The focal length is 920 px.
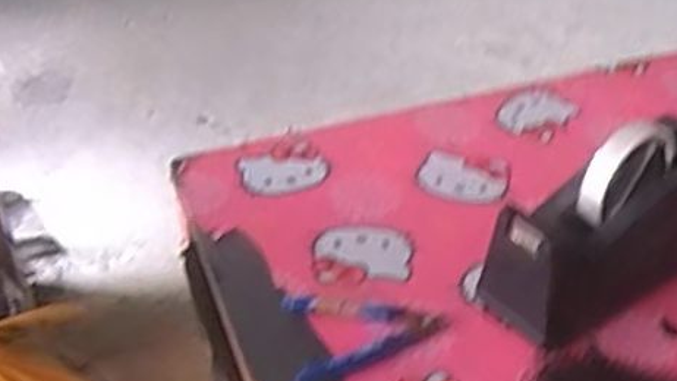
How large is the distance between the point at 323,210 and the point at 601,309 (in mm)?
260

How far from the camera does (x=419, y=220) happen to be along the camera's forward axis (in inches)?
31.27

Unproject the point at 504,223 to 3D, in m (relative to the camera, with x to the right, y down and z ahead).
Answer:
(0.117, 0.023, 0.643)

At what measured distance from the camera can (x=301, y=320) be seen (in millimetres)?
682

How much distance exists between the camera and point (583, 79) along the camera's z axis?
977mm

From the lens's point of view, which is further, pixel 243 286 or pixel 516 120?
pixel 516 120

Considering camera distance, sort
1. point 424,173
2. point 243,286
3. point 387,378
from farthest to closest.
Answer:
point 424,173
point 243,286
point 387,378

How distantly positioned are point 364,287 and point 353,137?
0.23 metres

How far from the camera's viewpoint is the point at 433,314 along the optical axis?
2.270 ft

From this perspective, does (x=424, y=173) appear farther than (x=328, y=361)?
Yes

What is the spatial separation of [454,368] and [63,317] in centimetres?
107.4

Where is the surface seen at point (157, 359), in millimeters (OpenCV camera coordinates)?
(-388, 364, 1969)

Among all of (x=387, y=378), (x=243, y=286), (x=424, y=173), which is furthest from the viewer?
(x=424, y=173)

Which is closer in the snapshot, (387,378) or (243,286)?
(387,378)

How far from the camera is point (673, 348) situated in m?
0.65

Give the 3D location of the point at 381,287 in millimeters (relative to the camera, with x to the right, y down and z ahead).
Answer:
(34, 77, 720)

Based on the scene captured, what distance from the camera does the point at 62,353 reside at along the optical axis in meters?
1.58

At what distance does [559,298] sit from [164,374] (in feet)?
4.75

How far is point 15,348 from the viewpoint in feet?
4.88

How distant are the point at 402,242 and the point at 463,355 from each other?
14.1 cm

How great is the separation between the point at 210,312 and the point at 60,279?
5.172 feet

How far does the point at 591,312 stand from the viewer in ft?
2.19

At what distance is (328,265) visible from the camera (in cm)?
74.7
